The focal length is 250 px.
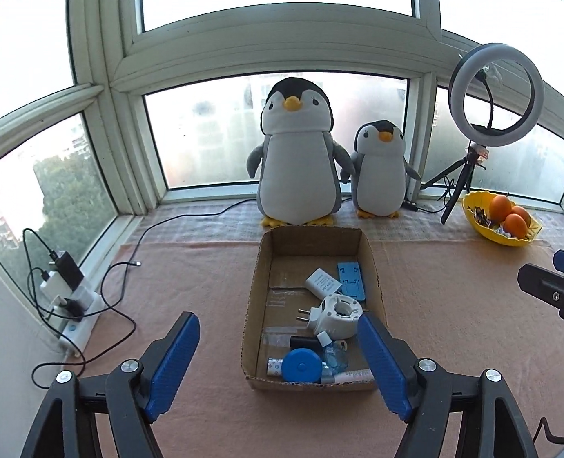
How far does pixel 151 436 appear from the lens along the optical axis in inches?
1.76

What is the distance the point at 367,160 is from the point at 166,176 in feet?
1.708

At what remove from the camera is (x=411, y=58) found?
37.6 cm

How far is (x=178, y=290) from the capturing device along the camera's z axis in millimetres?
409

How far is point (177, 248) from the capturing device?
0.498 meters

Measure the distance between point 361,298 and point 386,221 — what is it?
242mm

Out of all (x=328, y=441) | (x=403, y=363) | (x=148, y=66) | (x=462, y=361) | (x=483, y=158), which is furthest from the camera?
(x=483, y=158)

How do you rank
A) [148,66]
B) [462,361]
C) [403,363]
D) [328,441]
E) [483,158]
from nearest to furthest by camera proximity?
[403,363]
[328,441]
[462,361]
[148,66]
[483,158]

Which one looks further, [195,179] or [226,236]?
[195,179]

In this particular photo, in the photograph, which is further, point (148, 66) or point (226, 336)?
point (148, 66)

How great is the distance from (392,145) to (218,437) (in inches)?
22.09

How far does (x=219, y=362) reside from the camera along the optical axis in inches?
11.92

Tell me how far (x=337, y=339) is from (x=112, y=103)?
657 millimetres

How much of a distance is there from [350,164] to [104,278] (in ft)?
1.872

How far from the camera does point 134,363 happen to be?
68 mm

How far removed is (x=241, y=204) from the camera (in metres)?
0.623

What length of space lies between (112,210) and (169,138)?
24.0 cm

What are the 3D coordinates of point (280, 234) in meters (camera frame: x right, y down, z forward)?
(-0.002, 0.009, 0.438)

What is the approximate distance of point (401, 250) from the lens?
0.460 metres

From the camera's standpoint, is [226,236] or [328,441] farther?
[226,236]

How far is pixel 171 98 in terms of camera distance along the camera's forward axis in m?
0.510

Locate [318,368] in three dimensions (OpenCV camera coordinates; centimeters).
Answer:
(4.4, 16.4, 26.3)

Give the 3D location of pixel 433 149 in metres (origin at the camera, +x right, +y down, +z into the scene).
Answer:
(0.395, -0.216, 0.554)
